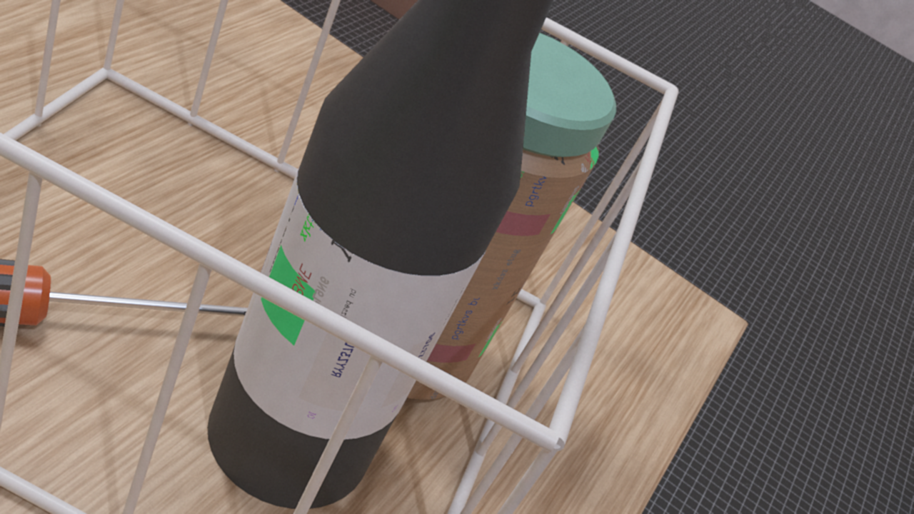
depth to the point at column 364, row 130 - 26.8 centimeters
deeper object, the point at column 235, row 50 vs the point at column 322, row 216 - the point at column 235, row 50
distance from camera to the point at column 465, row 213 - 27.4 centimeters
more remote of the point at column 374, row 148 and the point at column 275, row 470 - the point at column 275, row 470
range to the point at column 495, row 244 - 35.3 centimeters
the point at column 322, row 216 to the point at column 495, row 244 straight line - 8.6 centimeters
